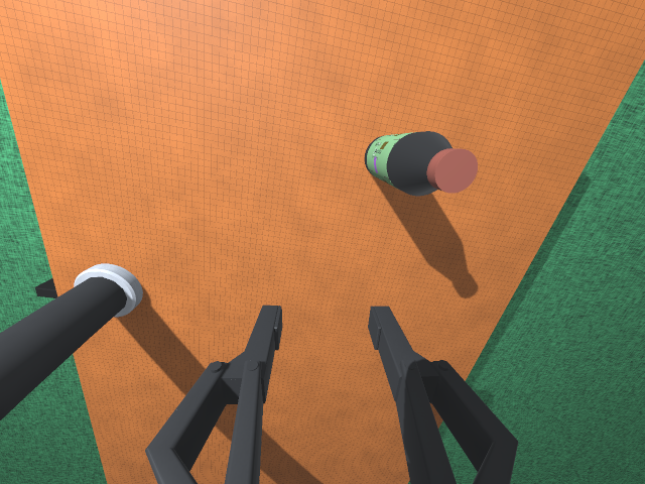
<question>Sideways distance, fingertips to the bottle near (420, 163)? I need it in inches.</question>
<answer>Right 3 in</answer>
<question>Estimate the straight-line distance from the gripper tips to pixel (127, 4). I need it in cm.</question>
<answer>Roughly 39 cm</answer>
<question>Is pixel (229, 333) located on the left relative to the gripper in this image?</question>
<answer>Yep</answer>
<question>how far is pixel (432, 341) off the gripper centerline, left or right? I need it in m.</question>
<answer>Right 0.22 m</answer>
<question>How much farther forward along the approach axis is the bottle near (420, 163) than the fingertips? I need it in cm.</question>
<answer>Roughly 8 cm</answer>
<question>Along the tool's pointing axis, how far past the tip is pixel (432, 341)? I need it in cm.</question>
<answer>Roughly 23 cm</answer>
